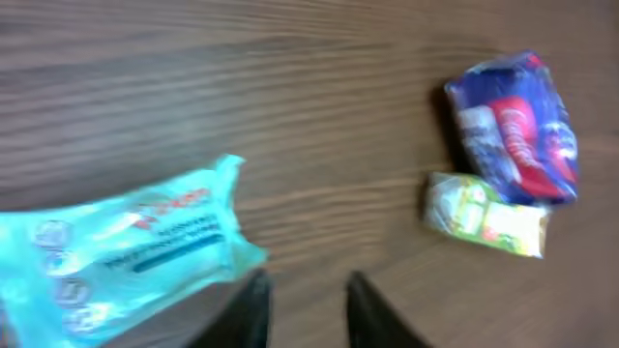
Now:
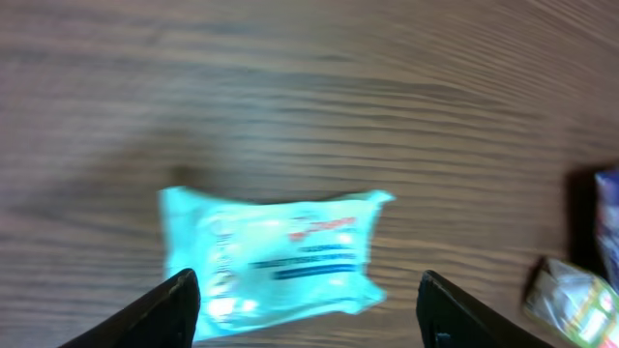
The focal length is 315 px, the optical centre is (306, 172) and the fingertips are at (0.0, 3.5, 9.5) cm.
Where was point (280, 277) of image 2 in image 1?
[141, 269]
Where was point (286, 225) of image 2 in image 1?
[129, 216]
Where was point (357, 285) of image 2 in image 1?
[228, 252]
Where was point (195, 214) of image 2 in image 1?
[20, 234]
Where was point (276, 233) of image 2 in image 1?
[119, 226]
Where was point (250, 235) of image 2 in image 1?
[90, 236]
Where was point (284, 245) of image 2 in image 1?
[134, 235]
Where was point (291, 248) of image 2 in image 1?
[143, 237]
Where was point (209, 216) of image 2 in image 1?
[37, 230]
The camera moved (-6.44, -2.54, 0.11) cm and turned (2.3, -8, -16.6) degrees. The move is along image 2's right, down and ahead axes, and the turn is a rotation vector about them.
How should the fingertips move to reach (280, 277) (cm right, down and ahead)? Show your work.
Same point in image 1: (141, 269)
Lens distortion: small
Corrected for the turn = (141, 269) rotated by (-2.3, 8, 16.6) degrees = (171, 234)
Shift in x = 171 - 280 = -109 px
Pixels from centre = 171 - 306 = -135 px
Depth = (focal length * move right - pixels from centre * move ahead) / shift = (315 * (-6.44) - (-135) * 0.11) / (-109) = (-2028.6 - (-14.85)) / (-109) = -2013.75 / (-109) = 18.5 cm
Right of the camera = (x - centre x) * depth / focal length = (280 - 306) * 18.5 / 315 = -1.5 cm
Down from the camera = (y - centre y) * depth / focal length = (277 - 172) * 18.5 / 315 = 6.2 cm
Offset = (right, down, depth) - fingertips = (-1.5, 6.2, 18.5) - (0.0, 3.5, 9.5) = (-1.5, 2.7, 9.0) cm
Between the fingers? no
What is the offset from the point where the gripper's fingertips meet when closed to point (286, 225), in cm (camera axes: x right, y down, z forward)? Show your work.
Same point in image 1: (129, 216)
Lens distortion: small
Corrected for the turn = (129, 216) rotated by (-2.3, 8, 16.6) degrees = (176, 182)
Shift in x = 176 - 286 = -110 px
Pixels from centre = 176 - 306 = -130 px
Depth = (focal length * move right - pixels from centre * move ahead) / shift = (315 * (-6.44) - (-130) * 0.11) / (-110) = (-2028.6 - (-14.3)) / (-110) = -2014.3 / (-110) = 18.3 cm
Right of the camera = (x - centre x) * depth / focal length = (286 - 306) * 18.3 / 315 = -1.2 cm
Down from the camera = (y - centre y) * depth / focal length = (225 - 172) * 18.3 / 315 = 3.1 cm
Offset = (right, down, depth) - fingertips = (-1.2, 3.1, 18.3) - (0.0, 3.5, 9.5) = (-1.2, -0.4, 8.8) cm
Between the fingers? no
